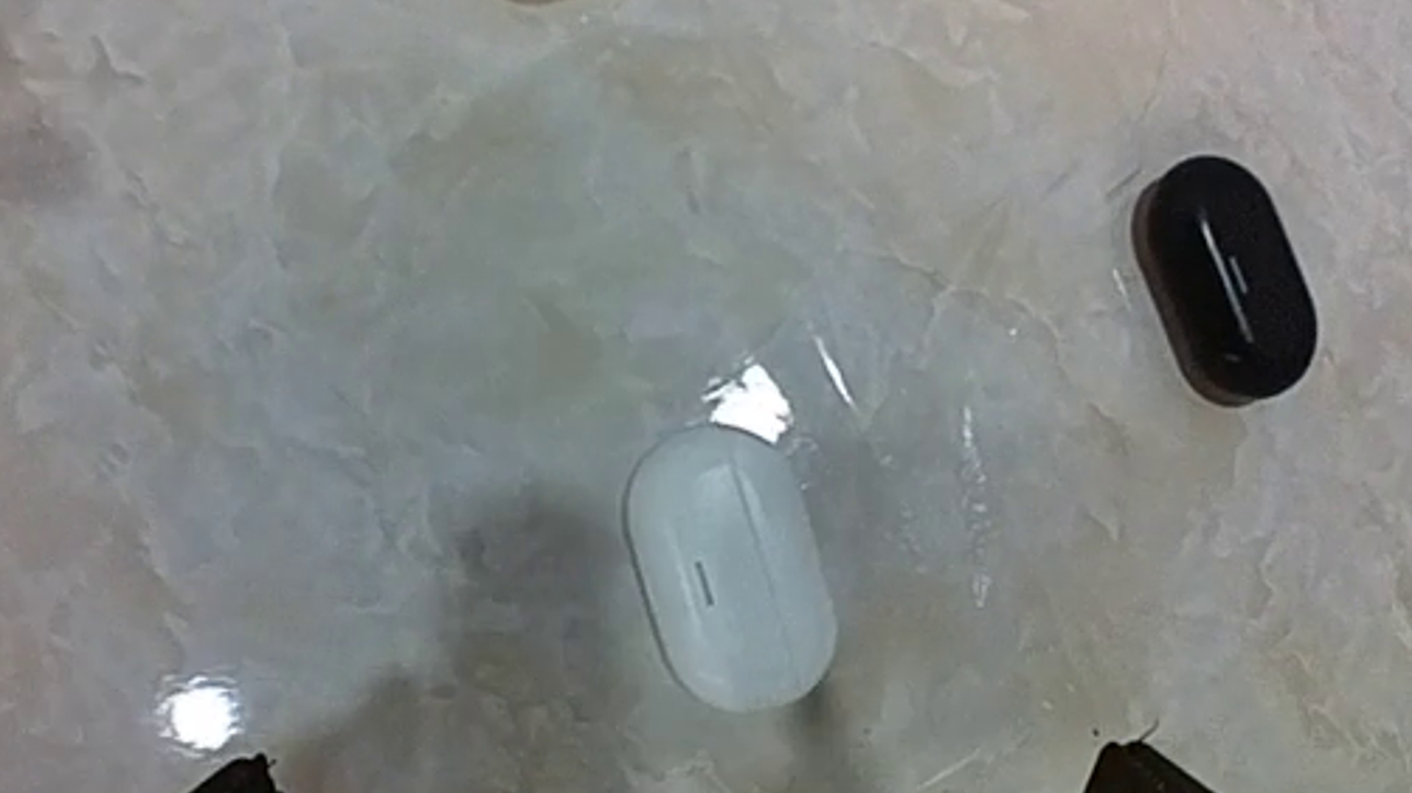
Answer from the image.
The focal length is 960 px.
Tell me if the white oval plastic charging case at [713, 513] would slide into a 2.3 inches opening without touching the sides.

Yes

